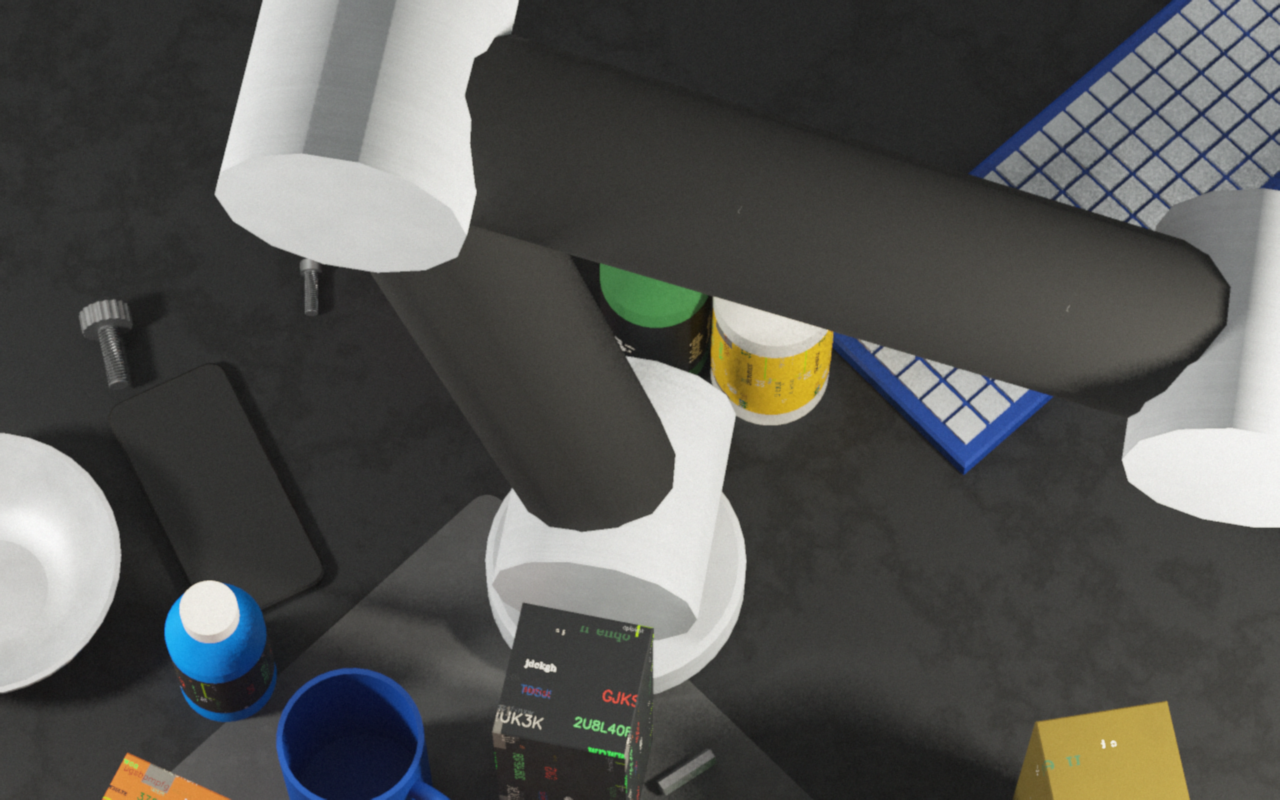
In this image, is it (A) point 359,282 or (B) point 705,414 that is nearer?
(B) point 705,414

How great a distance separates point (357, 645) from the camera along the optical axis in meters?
2.177

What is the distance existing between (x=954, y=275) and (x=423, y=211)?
0.234m

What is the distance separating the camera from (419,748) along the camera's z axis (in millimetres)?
2044

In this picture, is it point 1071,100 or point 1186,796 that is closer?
point 1186,796

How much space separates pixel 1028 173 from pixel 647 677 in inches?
17.12

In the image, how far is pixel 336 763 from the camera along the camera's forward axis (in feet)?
7.040

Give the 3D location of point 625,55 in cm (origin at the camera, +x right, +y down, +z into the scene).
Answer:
(-0.9, -20.3, 232.1)

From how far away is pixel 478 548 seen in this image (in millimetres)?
2199

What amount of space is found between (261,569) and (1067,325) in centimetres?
62.5

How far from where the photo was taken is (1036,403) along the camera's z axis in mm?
2220

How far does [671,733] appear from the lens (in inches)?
84.91

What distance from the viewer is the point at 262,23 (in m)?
1.679

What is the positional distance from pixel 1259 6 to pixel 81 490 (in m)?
0.742

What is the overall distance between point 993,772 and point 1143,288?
0.492m

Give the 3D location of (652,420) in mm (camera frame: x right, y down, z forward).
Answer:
(6, 10, 1995)

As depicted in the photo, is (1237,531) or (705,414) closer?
(705,414)

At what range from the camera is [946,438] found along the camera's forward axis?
2.210m

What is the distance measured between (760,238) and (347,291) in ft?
2.002

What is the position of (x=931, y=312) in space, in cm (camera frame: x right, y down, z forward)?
(12.6, -3.8, 171.3)

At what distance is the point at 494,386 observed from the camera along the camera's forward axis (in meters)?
1.861
